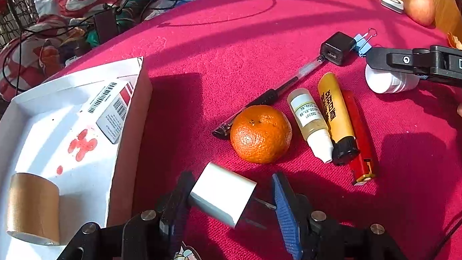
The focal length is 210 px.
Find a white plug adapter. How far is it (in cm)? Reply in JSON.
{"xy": [223, 198], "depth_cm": 9.3}
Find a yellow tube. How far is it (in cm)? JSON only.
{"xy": [337, 116], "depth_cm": 13.2}
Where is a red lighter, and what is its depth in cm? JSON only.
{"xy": [360, 140], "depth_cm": 12.2}
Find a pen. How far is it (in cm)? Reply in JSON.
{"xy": [278, 93], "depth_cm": 16.9}
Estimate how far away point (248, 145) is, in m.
0.123
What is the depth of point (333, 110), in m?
0.137
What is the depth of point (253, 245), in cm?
10.8
